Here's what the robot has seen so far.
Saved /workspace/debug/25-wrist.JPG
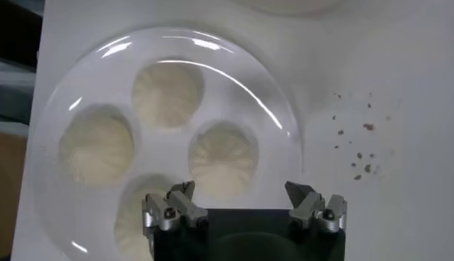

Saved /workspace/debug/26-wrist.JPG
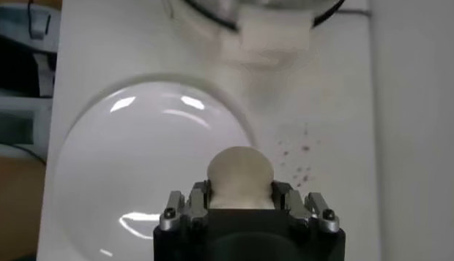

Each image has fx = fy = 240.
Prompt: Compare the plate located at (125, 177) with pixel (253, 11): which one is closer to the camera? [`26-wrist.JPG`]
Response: Of the plate located at (125, 177) and pixel (253, 11), the shallower in depth is pixel (253, 11).

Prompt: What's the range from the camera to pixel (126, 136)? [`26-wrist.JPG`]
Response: The estimated depth of pixel (126, 136) from the camera is 40.6 cm.

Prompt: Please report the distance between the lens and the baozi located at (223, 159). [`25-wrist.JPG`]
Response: Seen from the camera, the baozi located at (223, 159) lies at a depth of 31.1 cm.

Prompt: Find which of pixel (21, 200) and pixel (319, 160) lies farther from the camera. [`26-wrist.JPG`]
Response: For pixel (21, 200) versus pixel (319, 160), the deeper object is pixel (21, 200).

